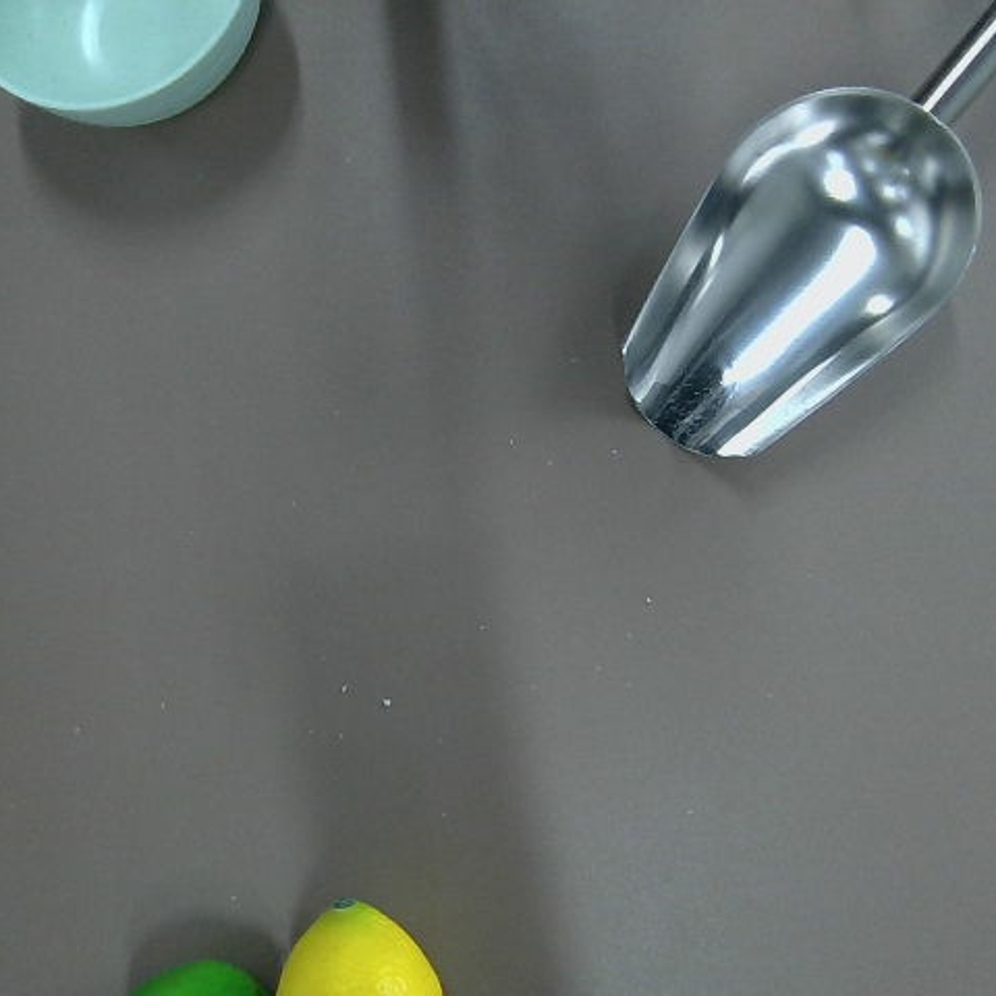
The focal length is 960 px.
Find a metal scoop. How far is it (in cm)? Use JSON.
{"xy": [835, 233], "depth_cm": 37.4}
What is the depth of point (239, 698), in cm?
41.7
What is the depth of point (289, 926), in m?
0.407
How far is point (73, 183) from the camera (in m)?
0.445
